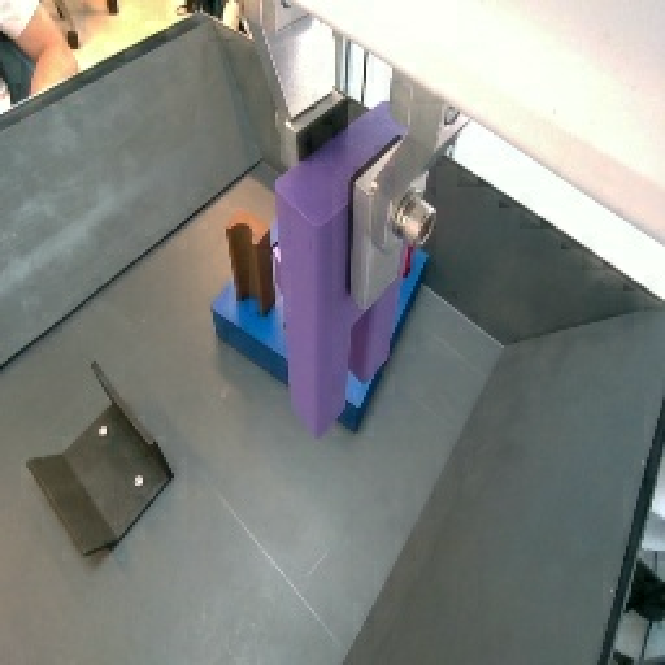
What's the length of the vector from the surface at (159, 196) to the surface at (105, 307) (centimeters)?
Just about 16.6 centimeters.
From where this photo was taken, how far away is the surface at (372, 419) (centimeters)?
I'd estimate 53.6 centimeters.
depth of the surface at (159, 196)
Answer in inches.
26.4 inches, roughly.
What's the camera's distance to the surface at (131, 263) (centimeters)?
The surface at (131, 263) sits about 64.6 centimeters away.
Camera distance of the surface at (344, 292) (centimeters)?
It's about 14.4 centimeters away.
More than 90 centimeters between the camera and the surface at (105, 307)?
No
